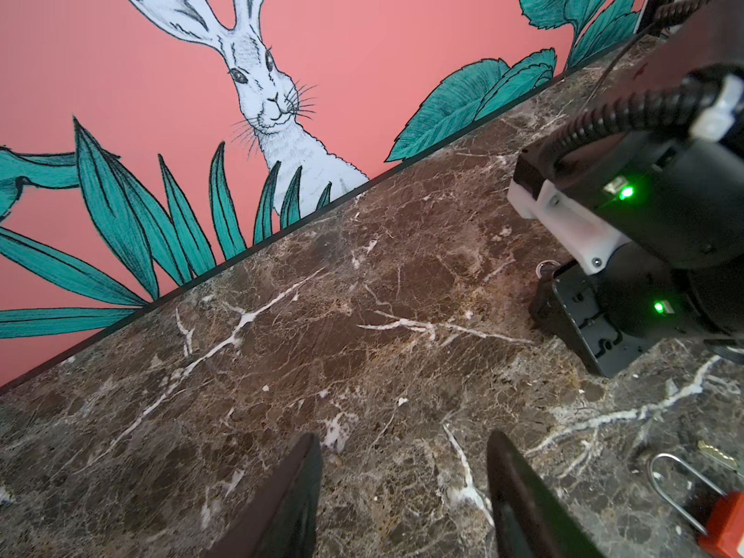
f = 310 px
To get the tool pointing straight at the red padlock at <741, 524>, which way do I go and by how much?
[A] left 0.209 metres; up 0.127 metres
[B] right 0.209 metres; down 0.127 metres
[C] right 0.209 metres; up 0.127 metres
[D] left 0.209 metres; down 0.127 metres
B
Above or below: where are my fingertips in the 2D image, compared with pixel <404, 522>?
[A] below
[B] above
B
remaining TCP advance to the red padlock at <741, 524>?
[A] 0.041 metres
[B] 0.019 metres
A
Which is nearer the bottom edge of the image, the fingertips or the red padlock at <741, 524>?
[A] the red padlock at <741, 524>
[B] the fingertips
A
